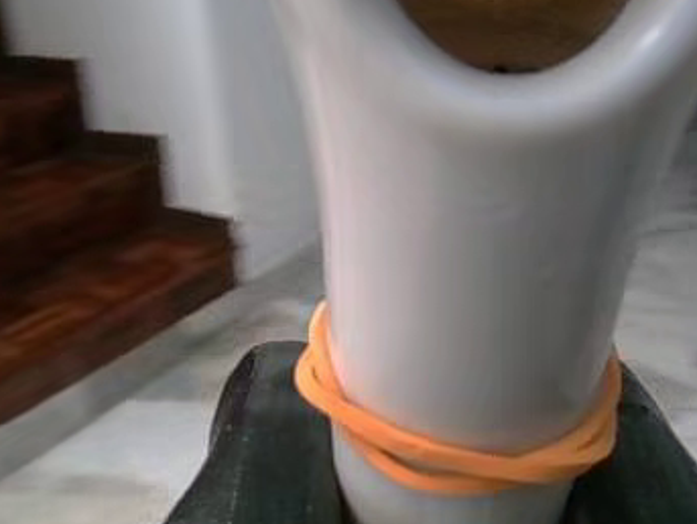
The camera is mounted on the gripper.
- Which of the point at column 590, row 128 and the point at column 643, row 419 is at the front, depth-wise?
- the point at column 590, row 128
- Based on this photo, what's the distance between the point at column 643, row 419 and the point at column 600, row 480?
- It comes to 1 cm.
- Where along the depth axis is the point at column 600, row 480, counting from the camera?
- Around 7 cm.
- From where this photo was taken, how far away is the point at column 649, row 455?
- Looks like 7 cm.
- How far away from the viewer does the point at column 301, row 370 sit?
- 7 cm from the camera.
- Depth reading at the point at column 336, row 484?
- Around 7 cm.
